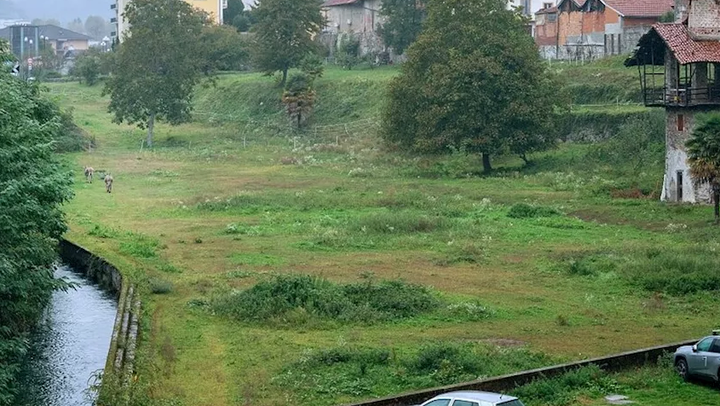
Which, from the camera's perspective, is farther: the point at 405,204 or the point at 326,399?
the point at 405,204

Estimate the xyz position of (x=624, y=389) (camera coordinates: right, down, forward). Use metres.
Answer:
(6.17, 4.34, 31.84)

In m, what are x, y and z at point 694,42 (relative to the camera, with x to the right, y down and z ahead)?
(15.55, -7.50, 63.36)

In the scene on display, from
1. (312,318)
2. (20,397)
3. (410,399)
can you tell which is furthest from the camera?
(312,318)

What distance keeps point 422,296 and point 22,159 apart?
13.7 meters

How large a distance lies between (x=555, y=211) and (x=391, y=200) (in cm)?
985

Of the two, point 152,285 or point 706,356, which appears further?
point 152,285

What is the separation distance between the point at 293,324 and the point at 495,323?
622 cm

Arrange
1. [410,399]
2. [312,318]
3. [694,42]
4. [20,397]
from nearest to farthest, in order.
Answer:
[410,399]
[20,397]
[312,318]
[694,42]

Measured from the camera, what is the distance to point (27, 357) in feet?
132

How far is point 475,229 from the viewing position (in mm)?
60659

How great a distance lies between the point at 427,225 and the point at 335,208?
8.65 meters

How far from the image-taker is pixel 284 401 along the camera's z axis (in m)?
32.0

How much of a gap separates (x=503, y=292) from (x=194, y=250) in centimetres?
1648

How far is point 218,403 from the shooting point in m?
32.6

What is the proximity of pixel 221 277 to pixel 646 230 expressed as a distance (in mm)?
19979

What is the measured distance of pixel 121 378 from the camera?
109 ft

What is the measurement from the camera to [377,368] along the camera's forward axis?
34915 millimetres

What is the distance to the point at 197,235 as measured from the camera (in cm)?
6200

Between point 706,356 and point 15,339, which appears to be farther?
point 15,339

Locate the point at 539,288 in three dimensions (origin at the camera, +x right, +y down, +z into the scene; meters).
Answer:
(6.26, 2.98, 47.40)

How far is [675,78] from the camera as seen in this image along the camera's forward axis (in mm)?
65511

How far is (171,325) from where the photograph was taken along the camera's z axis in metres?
42.3
